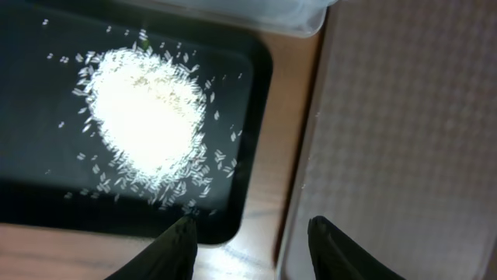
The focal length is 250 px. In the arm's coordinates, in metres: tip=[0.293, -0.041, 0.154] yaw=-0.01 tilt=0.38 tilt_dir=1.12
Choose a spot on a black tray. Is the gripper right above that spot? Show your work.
Black tray: at (43, 173)
Spot straight below the gripper: (222, 156)
Offset right in the image ≈ -0.164 m
Offset up in the image ≈ -0.015 m
Image right, in the arm's axes = (cos(yaw), sin(yaw)) = (cos(-0.01), sin(-0.01)) = (1.000, -0.010)
Image up, in the arm's axes = (-sin(yaw), cos(yaw)) = (0.010, 1.000)
Move = offset right × image right + offset up × image up = -0.164 × (1.000, -0.010) + (-0.015) × (0.010, 1.000) = (-0.164, -0.013) m
Target = tip + move = (0.293, -0.041) + (-0.164, -0.013) = (0.129, -0.054) m
Length of the move = √((-0.164)² + (-0.013)²) = 0.165 m
Lined up (within 0.02 m)? 0.165 ≥ 0.02, so no
